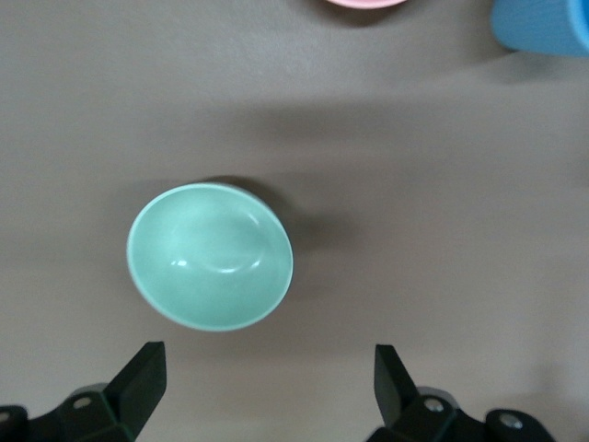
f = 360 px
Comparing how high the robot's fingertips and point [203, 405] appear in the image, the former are higher.
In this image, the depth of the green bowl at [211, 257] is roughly 337 mm.
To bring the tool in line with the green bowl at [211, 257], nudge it left.
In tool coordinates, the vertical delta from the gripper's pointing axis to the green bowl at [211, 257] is 6 mm up.
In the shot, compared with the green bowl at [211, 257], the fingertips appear lower.
